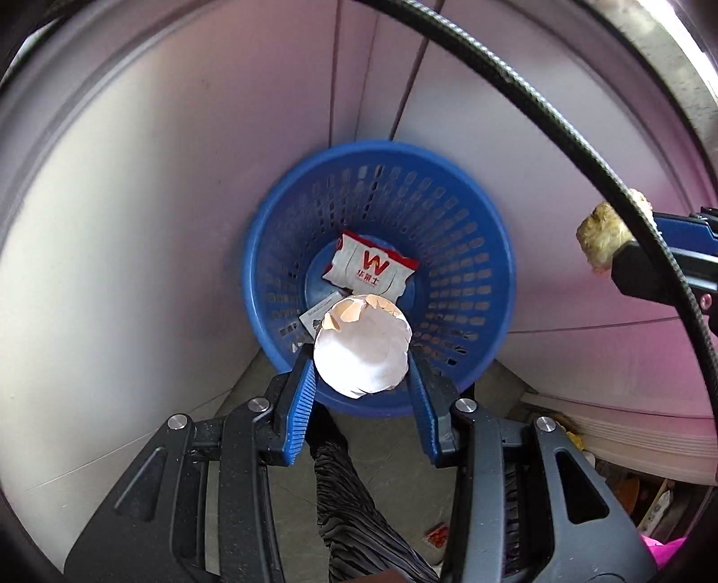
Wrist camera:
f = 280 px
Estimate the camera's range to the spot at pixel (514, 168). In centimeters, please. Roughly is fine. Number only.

20

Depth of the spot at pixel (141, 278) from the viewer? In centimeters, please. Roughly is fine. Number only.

15

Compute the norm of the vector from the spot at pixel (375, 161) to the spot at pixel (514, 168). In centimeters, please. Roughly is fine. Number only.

13

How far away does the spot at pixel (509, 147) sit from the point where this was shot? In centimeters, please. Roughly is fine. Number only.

18

